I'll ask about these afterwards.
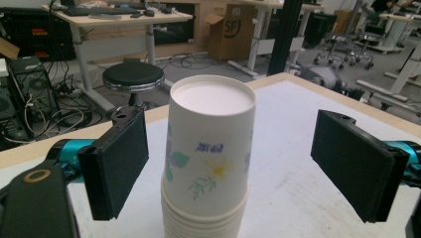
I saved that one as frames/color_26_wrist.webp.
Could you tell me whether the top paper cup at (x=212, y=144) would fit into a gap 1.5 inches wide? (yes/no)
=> no
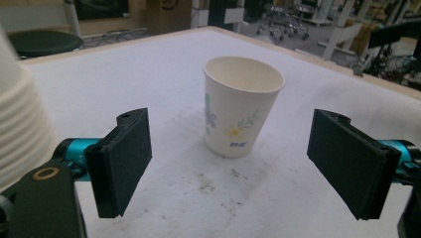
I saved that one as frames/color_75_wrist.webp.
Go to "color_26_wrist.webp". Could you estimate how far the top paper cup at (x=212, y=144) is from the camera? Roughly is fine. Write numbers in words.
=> five inches
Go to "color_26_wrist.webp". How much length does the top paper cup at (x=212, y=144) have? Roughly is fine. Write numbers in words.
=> four inches
